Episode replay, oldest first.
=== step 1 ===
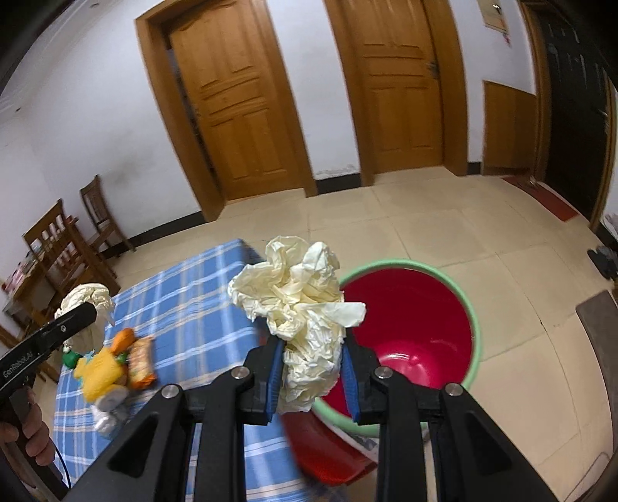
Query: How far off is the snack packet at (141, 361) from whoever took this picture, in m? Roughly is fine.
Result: 0.26 m.
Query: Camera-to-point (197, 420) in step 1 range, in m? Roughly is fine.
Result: 0.06 m.
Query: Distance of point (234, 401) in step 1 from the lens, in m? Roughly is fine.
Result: 0.06 m.
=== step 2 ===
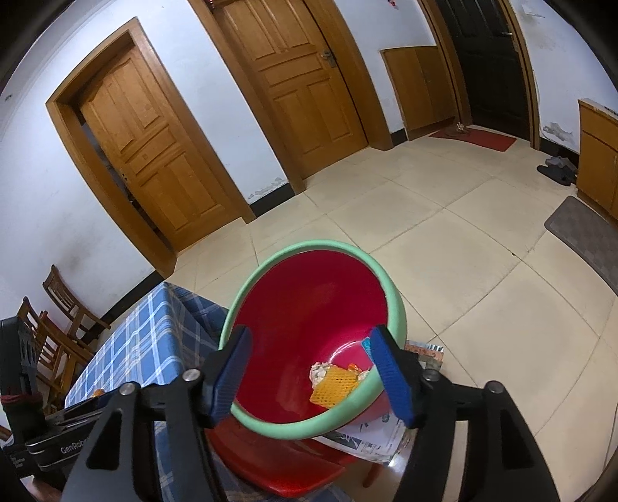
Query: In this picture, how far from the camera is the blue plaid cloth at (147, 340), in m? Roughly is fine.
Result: 0.32 m.
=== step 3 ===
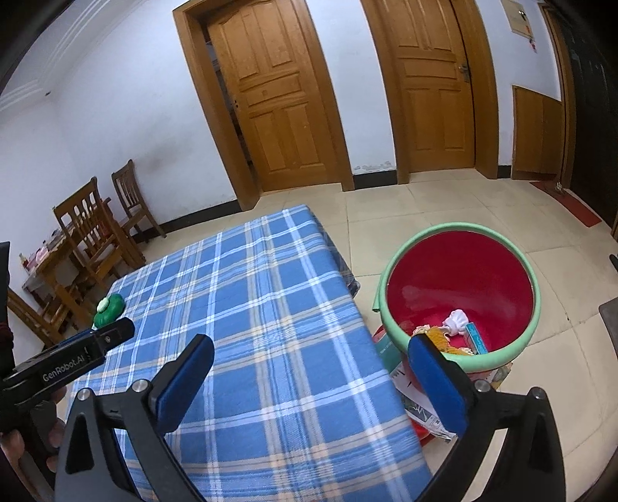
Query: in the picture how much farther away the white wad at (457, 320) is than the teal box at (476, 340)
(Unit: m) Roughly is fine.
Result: 0.06 m.
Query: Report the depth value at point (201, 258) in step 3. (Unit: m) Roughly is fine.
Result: 0.44 m.
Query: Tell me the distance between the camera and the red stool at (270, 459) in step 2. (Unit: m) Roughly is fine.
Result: 0.23 m.
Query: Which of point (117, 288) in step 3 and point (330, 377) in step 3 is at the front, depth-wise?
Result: Point (330, 377) in step 3.
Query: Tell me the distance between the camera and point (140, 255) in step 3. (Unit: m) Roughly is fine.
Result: 1.73 m.
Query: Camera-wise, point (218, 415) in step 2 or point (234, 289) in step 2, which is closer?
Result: Point (218, 415) in step 2.
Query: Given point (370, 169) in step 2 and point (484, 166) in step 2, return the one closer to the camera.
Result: Point (484, 166) in step 2.
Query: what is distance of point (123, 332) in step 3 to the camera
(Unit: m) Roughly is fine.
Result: 0.14 m.
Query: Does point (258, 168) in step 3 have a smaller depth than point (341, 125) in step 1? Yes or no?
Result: No.
